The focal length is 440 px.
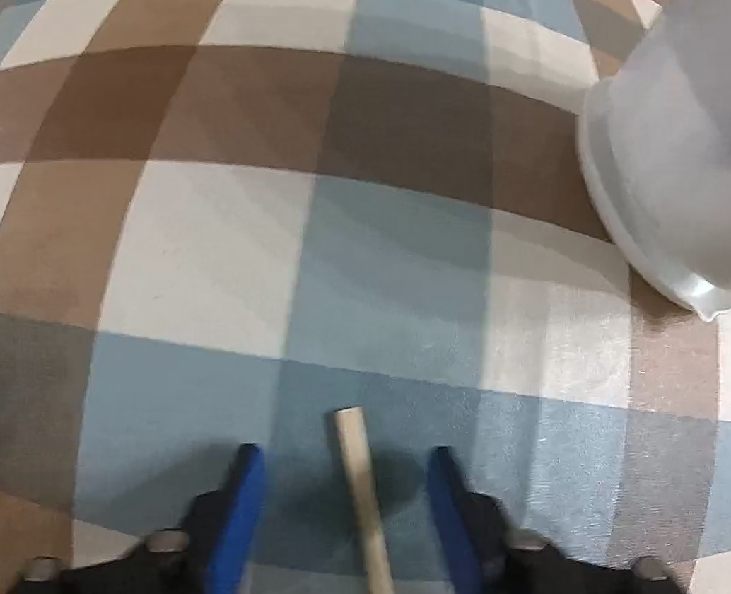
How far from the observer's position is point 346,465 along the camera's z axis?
0.389ft

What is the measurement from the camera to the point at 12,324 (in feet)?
0.38

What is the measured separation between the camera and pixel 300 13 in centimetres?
16.5

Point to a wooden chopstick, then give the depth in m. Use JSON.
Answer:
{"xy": [377, 563], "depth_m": 0.111}

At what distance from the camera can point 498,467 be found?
12.4cm

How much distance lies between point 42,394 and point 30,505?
3.9cm

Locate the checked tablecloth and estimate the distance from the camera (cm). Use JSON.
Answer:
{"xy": [203, 223], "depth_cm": 13.3}

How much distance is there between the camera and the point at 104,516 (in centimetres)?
10.5

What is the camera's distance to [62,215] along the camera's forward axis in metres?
0.13

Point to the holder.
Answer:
(720, 152)

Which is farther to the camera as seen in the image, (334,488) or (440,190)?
(440,190)

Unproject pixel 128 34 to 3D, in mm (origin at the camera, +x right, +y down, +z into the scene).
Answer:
(-106, -127, 154)

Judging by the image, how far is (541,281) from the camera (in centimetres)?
14.3

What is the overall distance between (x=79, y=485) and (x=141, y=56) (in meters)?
0.17

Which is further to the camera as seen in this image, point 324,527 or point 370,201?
point 370,201

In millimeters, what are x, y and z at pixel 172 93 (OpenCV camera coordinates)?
(-73, -82, 146)

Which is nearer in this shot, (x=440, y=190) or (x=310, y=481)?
(x=310, y=481)

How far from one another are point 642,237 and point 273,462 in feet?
0.47

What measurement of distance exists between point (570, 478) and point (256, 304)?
0.12 m

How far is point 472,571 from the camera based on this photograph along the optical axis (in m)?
0.07
